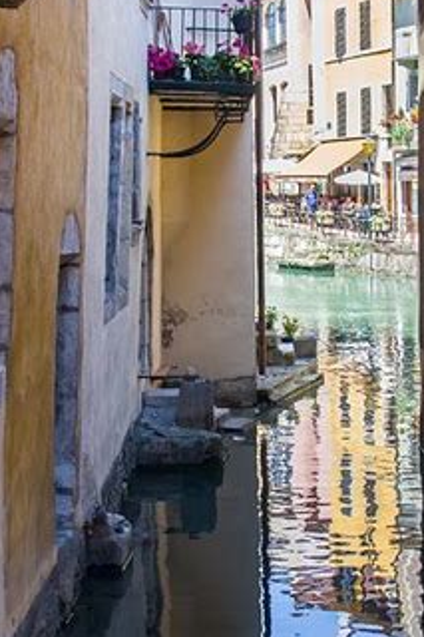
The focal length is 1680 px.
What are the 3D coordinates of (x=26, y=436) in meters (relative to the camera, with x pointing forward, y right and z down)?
(8.58, -0.94, 0.60)

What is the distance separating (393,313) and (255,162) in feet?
40.4

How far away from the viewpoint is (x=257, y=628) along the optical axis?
994 centimetres

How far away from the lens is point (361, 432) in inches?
697

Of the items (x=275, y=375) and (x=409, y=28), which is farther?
(x=409, y=28)

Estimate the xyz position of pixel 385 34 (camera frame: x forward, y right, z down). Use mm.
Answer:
(56304, 5817, -9533)

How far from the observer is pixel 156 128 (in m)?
18.8

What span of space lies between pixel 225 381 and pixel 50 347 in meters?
10.3

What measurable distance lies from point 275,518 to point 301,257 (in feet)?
113

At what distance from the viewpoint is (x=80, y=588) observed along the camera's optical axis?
1068cm

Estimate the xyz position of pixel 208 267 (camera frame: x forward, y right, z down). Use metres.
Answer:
(20.15, -0.05, -0.61)

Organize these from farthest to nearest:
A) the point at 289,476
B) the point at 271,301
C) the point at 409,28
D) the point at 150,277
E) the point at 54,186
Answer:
the point at 409,28 > the point at 271,301 > the point at 150,277 > the point at 289,476 > the point at 54,186

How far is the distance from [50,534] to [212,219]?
1085 centimetres

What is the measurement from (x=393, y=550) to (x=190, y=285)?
27.7 ft

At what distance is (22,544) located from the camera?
8.35 m

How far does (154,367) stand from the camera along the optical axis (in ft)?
62.9

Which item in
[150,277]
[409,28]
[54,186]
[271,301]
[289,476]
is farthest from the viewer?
[409,28]

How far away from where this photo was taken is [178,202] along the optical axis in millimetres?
19955

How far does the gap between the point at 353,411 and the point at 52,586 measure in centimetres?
1035

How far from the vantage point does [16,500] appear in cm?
819

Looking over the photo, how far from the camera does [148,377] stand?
16.8 m

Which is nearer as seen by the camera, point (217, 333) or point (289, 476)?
point (289, 476)
